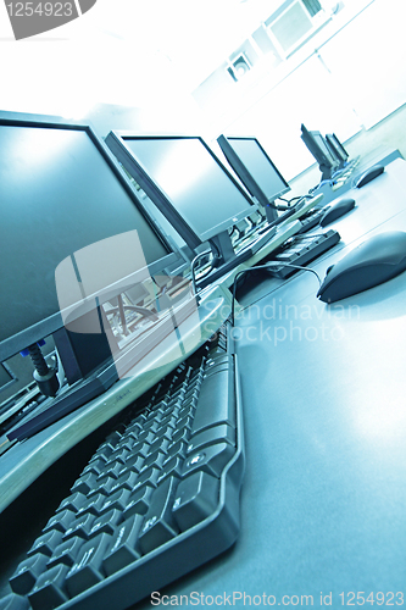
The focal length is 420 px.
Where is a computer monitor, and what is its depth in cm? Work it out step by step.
Position in the image: (185, 186)
Opposite edges: (111, 132), (233, 250)
Size in pixels = √((233 - 111)² + (250 - 132)²) = 170 px
True size ≈ 41.1 cm
Depth = focal length · true size / size in pixels = 420 · 41.1 / 170 = 101.5 cm
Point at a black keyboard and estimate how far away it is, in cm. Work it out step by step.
Position in the image: (301, 251)
Opposite edges: (268, 270), (337, 232)
Size in pixels = √((337 - 268)² + (270 - 232)²) = 79 px
True size ≈ 17.5 cm
Depth = focal length · true size / size in pixels = 420 · 17.5 / 79 = 93.0 cm
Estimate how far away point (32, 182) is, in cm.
64.0
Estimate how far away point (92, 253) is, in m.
0.672
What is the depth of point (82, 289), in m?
0.629
